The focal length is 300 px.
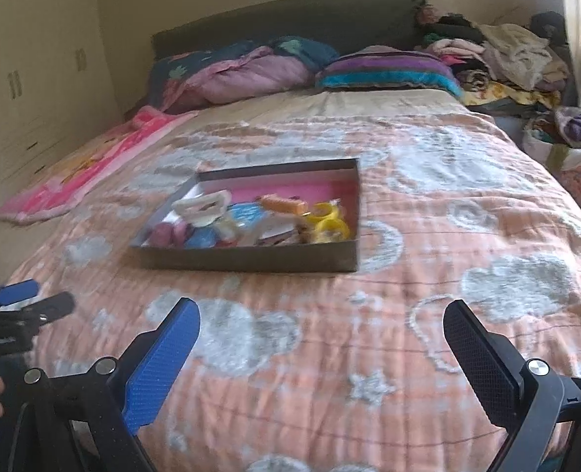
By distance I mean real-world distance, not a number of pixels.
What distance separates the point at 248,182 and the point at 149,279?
9.86 inches

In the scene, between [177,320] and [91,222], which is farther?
[91,222]

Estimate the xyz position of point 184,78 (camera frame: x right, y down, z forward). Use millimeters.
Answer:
(-548, -768, 1294)

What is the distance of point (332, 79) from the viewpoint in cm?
118.3

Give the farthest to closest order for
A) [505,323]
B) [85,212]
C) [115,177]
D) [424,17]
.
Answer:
[424,17], [115,177], [85,212], [505,323]

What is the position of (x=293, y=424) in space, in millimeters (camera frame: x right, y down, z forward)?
(-2, 149, 205)

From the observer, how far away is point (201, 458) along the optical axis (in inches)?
7.71

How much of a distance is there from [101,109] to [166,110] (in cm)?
167.7

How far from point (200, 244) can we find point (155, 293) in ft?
0.278

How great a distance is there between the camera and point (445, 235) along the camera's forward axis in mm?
334

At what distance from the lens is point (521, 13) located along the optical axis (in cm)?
119.9

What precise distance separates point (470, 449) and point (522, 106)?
5.834ft

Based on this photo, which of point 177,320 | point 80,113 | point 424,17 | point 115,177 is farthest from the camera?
point 80,113

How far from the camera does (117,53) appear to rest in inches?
87.48

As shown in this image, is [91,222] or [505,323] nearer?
[505,323]

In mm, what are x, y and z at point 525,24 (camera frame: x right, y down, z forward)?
(1557, -1429, 1185)

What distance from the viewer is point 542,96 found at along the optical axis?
1.120 m

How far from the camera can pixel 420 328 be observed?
0.808 feet

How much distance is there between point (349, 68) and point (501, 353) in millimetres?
1337

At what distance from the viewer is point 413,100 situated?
940 millimetres

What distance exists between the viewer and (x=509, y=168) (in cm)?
43.8

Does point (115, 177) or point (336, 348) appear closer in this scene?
point (336, 348)

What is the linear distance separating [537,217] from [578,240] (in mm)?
72
